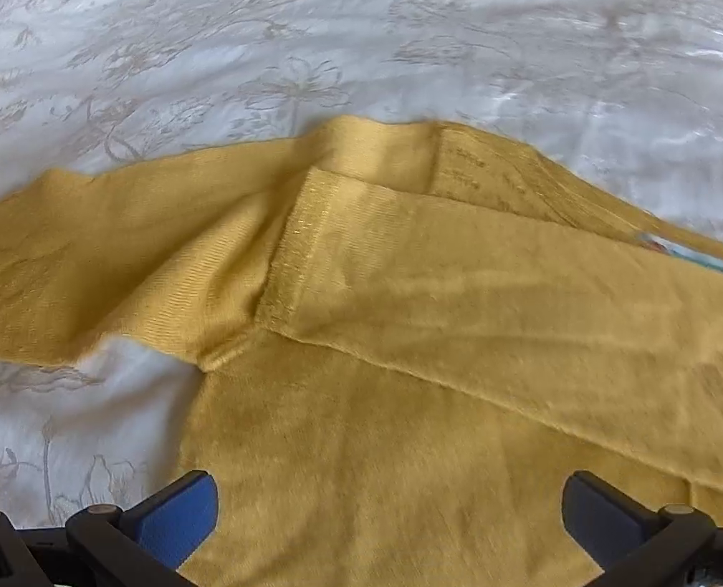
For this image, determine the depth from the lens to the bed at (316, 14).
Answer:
roughly 38.5 centimetres
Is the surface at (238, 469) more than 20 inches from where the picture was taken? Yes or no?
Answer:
no
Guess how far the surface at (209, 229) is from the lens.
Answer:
roughly 24.9 centimetres
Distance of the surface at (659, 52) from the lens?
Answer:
roughly 34.3 centimetres
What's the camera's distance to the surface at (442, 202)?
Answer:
roughly 25.1 centimetres
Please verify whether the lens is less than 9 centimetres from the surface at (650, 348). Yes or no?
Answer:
no
